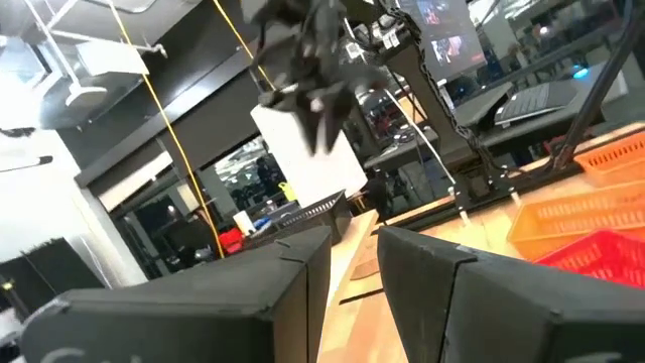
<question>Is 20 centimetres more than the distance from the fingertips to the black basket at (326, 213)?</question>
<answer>no</answer>
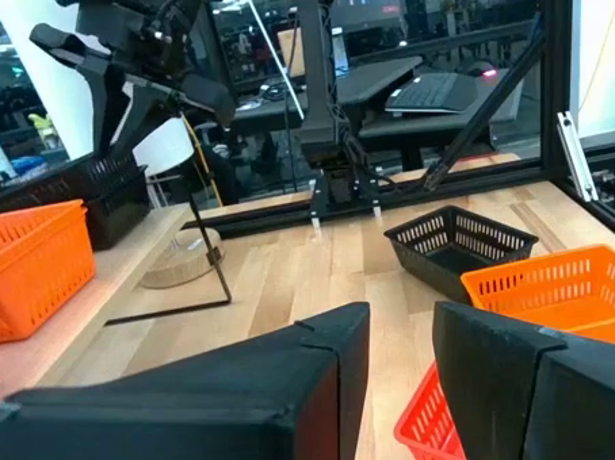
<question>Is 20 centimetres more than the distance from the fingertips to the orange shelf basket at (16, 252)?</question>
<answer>no</answer>
